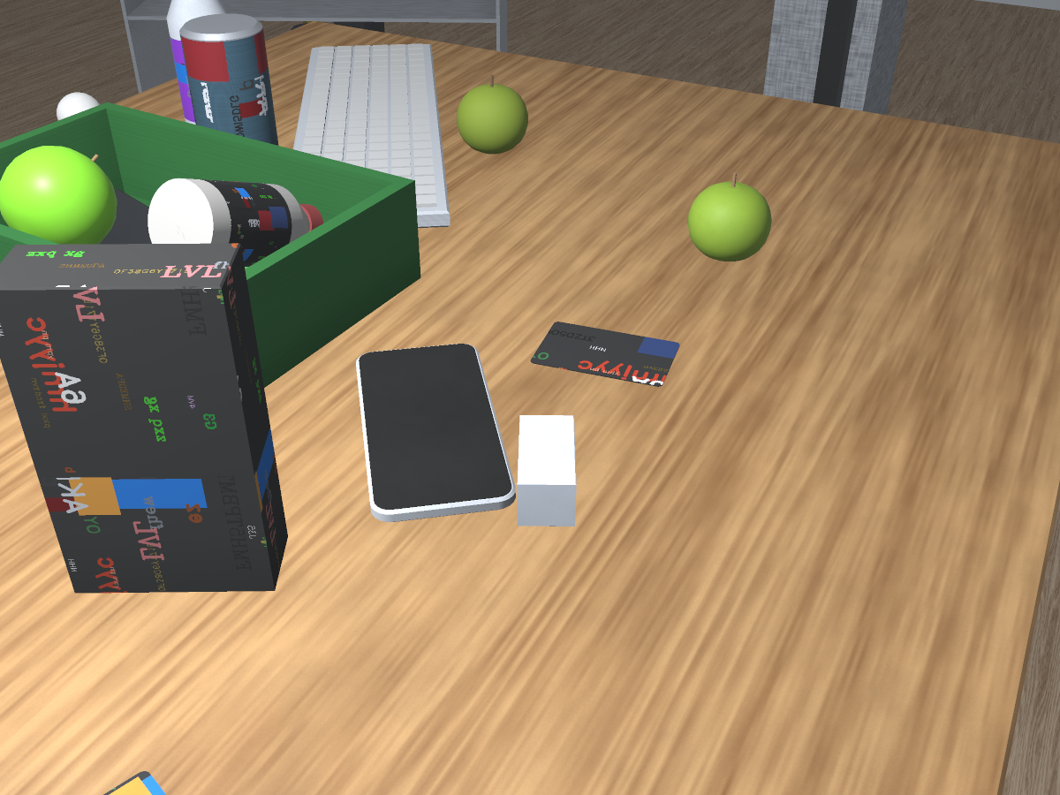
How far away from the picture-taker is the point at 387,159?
93.5 centimetres

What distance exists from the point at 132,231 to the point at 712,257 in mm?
414

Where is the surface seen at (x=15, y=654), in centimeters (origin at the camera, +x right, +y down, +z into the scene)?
(-23.3, 11.6, 49.8)

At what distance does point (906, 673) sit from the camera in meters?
0.491

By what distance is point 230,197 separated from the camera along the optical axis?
0.682 m

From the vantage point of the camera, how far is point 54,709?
1.552 feet

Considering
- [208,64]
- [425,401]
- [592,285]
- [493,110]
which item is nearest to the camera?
[425,401]

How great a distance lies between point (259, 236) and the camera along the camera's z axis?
2.299 feet

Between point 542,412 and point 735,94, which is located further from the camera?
point 735,94

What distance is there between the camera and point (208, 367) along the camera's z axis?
458 millimetres

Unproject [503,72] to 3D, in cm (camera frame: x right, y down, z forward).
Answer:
(-2.8, -34.5, 117.2)

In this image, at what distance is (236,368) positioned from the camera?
46.0 centimetres

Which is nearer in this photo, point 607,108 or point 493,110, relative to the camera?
point 493,110

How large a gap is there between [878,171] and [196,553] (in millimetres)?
689

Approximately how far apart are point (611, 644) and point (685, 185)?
52.6 cm

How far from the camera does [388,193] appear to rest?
734 millimetres

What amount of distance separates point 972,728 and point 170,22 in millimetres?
847
